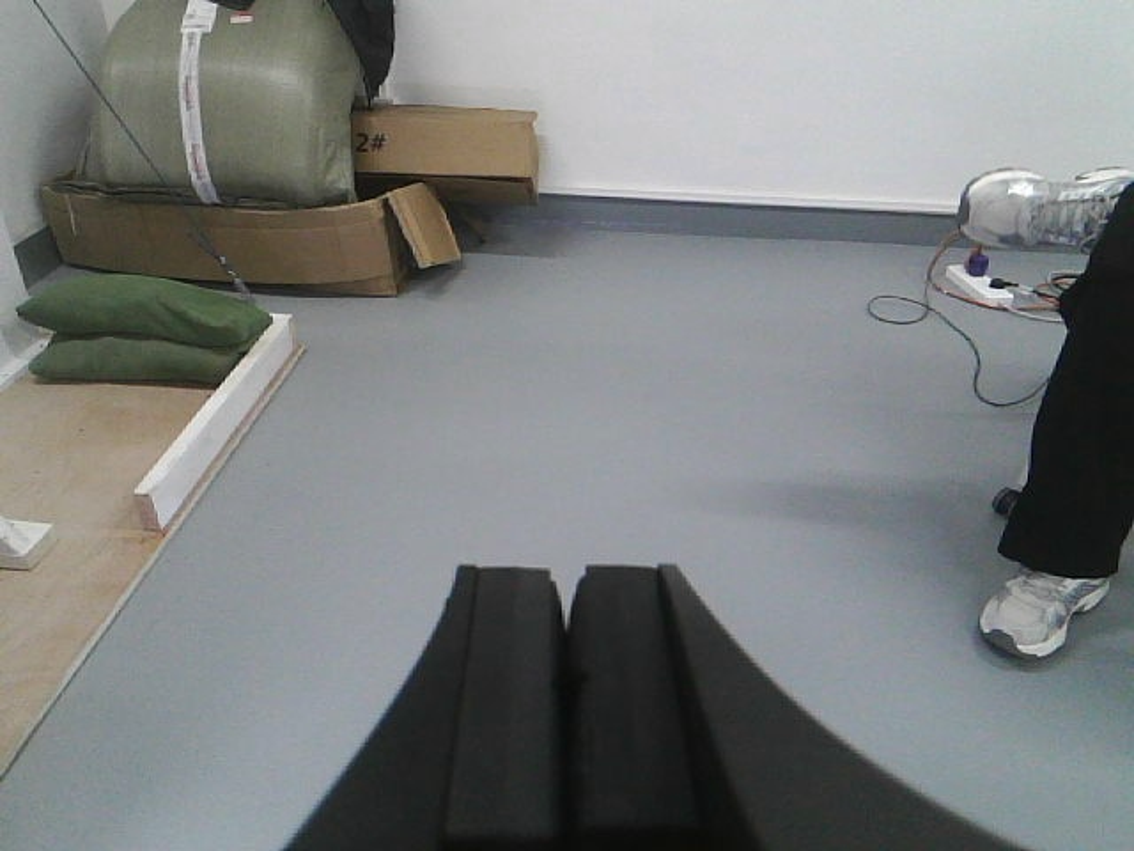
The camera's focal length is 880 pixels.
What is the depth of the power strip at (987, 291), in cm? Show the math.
Physical size ~ 19.5 cm
Endpoints: (946, 271), (1010, 302)
Size in pixels = sqrt((1010 - 946)**2 + (302 - 271)**2) = 71 px
Distance from the camera = focal length * physical size / size in pixels = 880 * 19.5 / 71 = 241.7 cm
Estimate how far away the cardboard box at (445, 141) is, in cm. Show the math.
Physical size ~ 25.3 cm
Endpoints: (443, 199), (447, 107)
Size in pixels = sqrt((447 - 443)**2 + (199 - 107)**2) = 92 px
Distance from the camera = focal length * physical size / size in pixels = 880 * 25.3 / 92 = 242.0 cm
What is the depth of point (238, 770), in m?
1.135
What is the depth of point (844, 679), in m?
1.275
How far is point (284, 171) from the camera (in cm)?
212.6
